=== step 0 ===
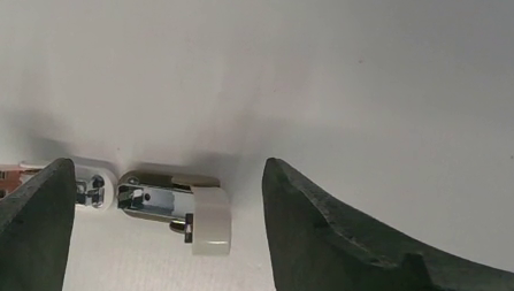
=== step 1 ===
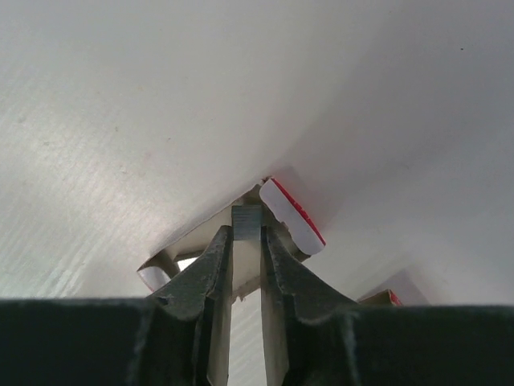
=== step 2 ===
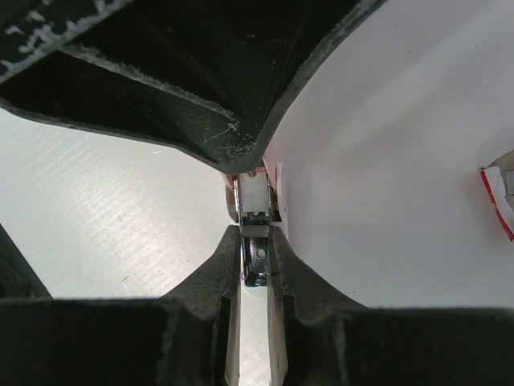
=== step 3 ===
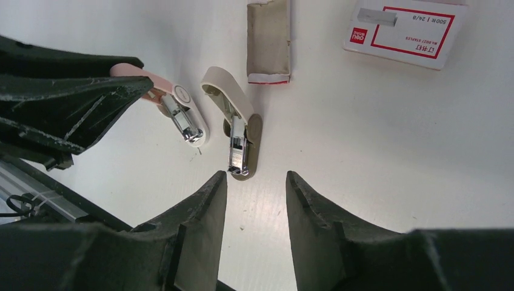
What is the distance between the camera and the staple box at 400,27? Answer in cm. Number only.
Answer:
17.4
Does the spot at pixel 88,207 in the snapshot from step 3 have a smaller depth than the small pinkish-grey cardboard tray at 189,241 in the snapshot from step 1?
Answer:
No.
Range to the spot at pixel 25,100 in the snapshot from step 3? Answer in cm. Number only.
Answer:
16.2
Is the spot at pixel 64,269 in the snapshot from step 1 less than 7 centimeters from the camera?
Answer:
No.
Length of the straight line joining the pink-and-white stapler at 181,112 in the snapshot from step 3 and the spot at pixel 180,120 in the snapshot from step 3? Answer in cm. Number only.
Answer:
0.8
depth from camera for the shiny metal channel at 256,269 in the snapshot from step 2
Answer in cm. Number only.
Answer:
14.7
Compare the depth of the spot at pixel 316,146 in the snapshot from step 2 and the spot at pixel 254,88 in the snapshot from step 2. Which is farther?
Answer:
spot at pixel 316,146 in the snapshot from step 2
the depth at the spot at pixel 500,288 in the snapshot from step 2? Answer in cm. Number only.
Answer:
16.8
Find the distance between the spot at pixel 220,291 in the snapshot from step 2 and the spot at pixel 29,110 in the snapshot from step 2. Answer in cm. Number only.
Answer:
5.4
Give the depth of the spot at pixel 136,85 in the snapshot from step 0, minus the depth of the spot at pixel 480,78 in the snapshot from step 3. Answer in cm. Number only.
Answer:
11.6
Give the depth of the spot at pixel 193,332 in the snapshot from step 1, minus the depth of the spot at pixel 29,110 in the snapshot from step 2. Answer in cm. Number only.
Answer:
-2.0
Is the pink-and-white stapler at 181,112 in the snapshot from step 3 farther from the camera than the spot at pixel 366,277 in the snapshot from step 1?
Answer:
Yes.
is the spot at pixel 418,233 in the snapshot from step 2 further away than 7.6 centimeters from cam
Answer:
Yes.
